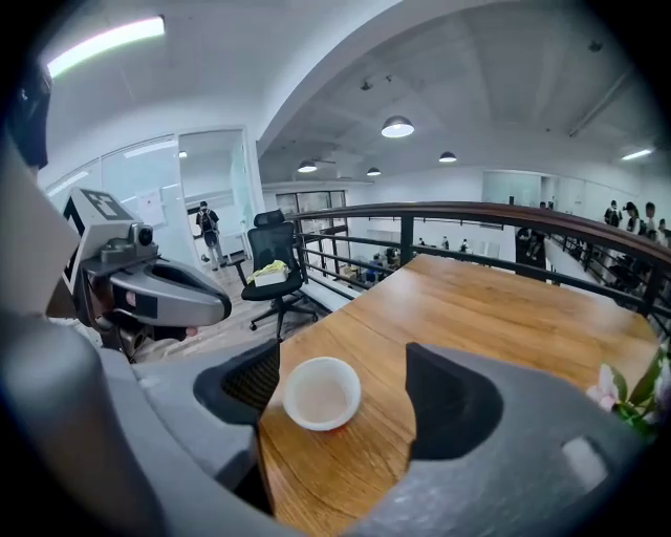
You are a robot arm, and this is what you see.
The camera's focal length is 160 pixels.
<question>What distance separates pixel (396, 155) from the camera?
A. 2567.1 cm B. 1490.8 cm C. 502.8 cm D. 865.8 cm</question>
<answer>C</answer>
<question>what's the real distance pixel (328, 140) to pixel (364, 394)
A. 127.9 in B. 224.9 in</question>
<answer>B</answer>
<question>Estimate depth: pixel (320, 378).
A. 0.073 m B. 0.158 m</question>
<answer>B</answer>
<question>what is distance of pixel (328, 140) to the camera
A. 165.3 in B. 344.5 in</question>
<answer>A</answer>
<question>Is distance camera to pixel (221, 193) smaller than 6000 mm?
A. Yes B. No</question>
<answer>A</answer>
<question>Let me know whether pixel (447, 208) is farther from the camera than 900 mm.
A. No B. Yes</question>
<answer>A</answer>
